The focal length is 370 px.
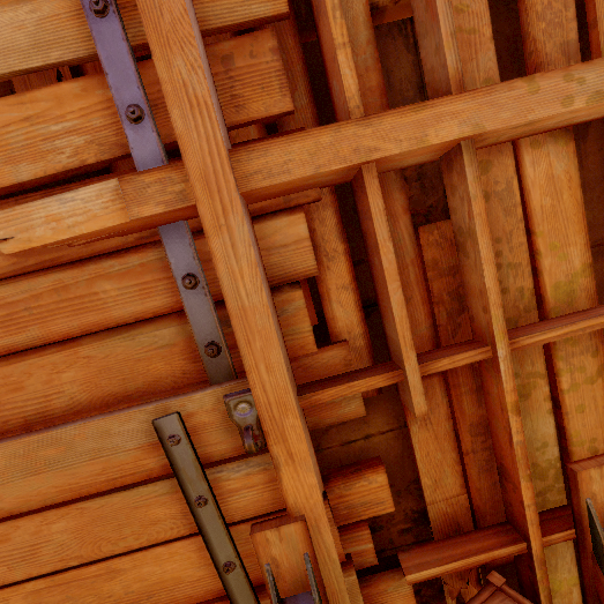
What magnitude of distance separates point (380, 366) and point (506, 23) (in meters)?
1.52

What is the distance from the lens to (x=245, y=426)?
1.22 metres

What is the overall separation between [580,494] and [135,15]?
8.07 ft

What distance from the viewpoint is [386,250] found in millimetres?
1294

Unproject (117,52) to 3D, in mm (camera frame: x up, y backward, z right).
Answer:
(872, -1376, -647)

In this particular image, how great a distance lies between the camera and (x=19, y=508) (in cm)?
126

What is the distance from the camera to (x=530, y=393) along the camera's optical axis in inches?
63.5

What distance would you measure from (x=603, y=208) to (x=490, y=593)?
170 cm

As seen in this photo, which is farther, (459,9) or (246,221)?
(459,9)

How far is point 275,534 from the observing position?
1240 mm

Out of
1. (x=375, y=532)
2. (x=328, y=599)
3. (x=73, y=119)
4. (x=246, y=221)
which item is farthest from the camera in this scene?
(x=375, y=532)

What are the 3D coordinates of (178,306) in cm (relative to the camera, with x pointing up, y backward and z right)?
(-2, -149, -49)

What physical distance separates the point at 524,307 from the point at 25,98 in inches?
82.8

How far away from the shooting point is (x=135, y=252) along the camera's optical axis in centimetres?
146

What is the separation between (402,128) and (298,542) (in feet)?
4.71

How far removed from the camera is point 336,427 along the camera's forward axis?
171 centimetres

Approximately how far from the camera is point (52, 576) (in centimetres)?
129

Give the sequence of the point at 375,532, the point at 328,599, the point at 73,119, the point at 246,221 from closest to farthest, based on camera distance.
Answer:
the point at 246,221
the point at 328,599
the point at 73,119
the point at 375,532

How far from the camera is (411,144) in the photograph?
122 centimetres

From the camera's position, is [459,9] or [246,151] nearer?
[246,151]

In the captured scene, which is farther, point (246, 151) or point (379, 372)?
point (379, 372)

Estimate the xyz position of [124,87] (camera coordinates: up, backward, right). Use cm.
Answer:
(76, -139, -63)

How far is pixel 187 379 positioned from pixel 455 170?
1311 millimetres
